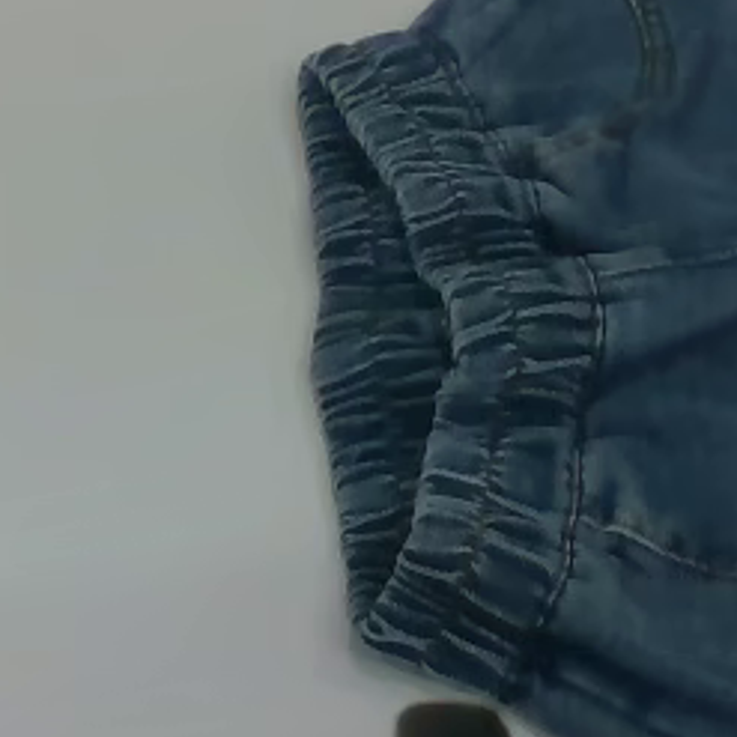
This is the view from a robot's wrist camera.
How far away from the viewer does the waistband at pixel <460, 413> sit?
524mm.
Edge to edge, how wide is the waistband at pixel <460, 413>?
84mm.
